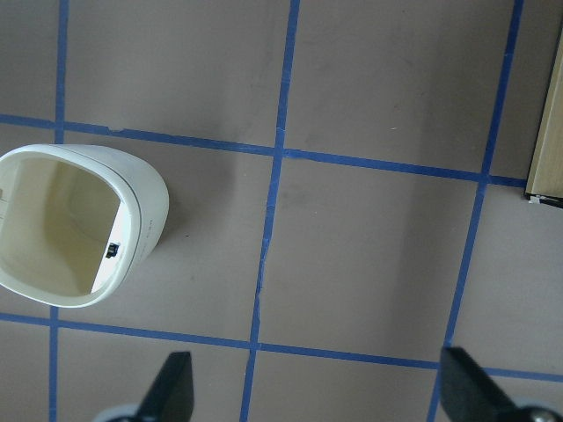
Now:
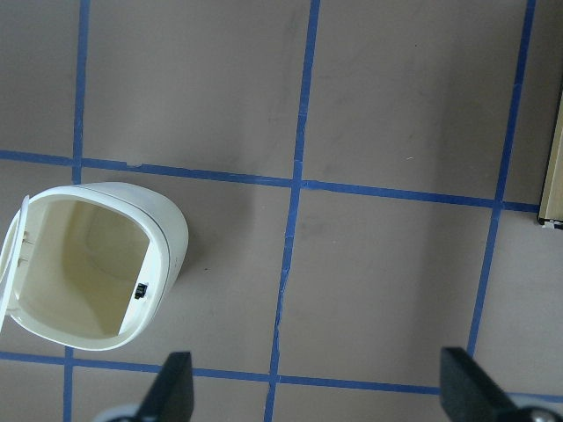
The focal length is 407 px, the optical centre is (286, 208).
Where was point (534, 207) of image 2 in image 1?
[521, 181]
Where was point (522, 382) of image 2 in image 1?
[502, 358]
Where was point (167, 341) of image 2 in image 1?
[149, 306]
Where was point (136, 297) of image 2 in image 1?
[108, 256]
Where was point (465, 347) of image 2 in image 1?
[448, 322]
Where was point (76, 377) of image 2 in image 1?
[62, 339]
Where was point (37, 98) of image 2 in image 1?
[19, 60]
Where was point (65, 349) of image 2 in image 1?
[50, 310]
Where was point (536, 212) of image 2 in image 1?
[522, 187]
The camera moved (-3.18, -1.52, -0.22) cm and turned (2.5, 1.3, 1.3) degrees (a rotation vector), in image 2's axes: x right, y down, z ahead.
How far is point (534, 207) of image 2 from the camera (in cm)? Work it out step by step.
In image 1: (521, 181)
Lens distortion: small
With the camera's turn undone = (521, 181) rotated by (-2.5, -1.3, -1.3) degrees = (508, 194)
Parallax in x = 508 - 534 = -26 px
Pixels from centre = 508 - 286 = 222 px
Depth = (focal length * move right - pixels from centre * move ahead) / parallax = (407 * (-3.18) - 222 * (-0.22)) / (-26) = (-1294.26 - (-48.84)) / (-26) = -1245.42 / (-26) = 47.9 cm
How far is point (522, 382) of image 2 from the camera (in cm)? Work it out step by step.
In image 1: (502, 358)
Lens distortion: small
With the camera's turn undone = (502, 358) rotated by (-2.5, -1.3, -1.3) degrees = (497, 372)
Parallax in x = 497 - 522 = -25 px
Pixels from centre = 497 - 286 = 211 px
Depth = (focal length * move right - pixels from centre * move ahead) / parallax = (407 * (-3.18) - 211 * (-0.22)) / (-25) = (-1294.26 - (-46.42)) / (-25) = -1247.84 / (-25) = 49.9 cm
